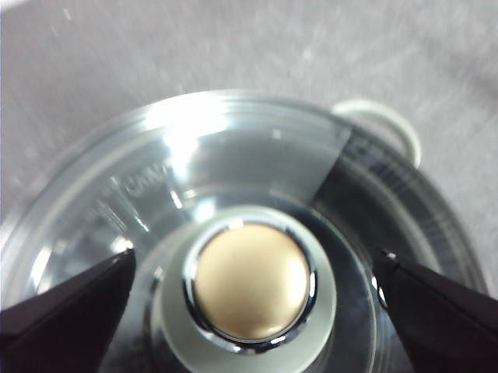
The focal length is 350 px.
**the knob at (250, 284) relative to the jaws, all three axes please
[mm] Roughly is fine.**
Left: 1 mm, down: 2 mm and back: 14 mm

